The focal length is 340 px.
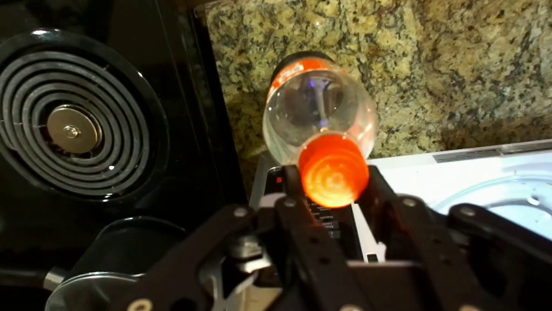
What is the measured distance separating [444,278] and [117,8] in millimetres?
383

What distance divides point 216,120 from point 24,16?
9.09 inches

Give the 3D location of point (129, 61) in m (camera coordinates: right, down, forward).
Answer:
(-0.162, -0.104, 0.376)

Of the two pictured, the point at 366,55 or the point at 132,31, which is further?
the point at 366,55

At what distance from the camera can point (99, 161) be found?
431 millimetres

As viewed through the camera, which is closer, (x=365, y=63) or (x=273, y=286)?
(x=273, y=286)

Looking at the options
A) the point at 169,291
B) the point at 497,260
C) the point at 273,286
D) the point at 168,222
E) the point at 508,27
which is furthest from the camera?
the point at 168,222

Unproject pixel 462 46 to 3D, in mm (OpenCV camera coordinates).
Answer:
(218, -128, 403)

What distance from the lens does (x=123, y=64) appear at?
37.4 centimetres

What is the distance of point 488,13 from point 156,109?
0.392 m

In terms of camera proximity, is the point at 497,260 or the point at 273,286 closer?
the point at 497,260

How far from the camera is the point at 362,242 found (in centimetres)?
31.4

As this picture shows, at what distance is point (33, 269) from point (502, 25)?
25.09 inches

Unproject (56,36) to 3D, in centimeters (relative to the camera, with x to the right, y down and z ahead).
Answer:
(-23.7, -12.9, 36.5)

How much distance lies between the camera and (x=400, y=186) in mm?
430

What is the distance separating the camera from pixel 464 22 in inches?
15.43

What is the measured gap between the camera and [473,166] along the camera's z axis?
0.413 meters

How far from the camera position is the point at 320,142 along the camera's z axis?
15.8cm

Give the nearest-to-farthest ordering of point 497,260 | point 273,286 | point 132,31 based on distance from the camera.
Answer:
point 497,260 < point 273,286 < point 132,31

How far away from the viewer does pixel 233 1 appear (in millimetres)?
399

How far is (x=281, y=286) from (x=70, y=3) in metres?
0.350

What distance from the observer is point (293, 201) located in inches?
5.09

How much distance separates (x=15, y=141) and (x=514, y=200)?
2.057 feet
